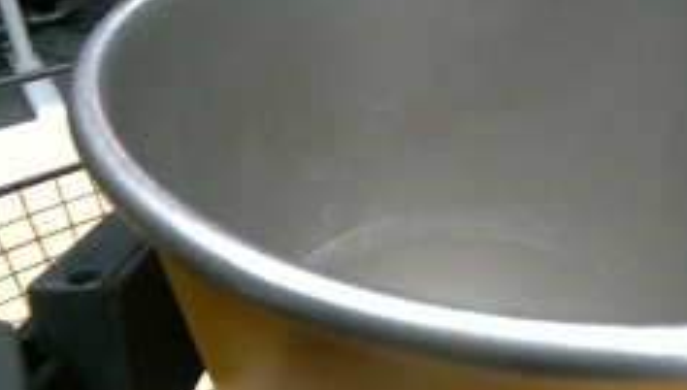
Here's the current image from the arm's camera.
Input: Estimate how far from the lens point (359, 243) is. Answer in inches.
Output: Roughly 4.3 inches from the viewpoint.
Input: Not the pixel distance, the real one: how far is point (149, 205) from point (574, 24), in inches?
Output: 2.6 inches or so.
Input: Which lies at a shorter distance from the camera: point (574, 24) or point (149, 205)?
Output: Point (149, 205) is the nearer one.
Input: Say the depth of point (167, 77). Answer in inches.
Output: Its depth is about 2.7 inches.
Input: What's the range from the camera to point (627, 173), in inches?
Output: It's roughly 3.5 inches from the lens.
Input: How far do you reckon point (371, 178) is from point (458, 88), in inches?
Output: About 0.8 inches, straight-line.
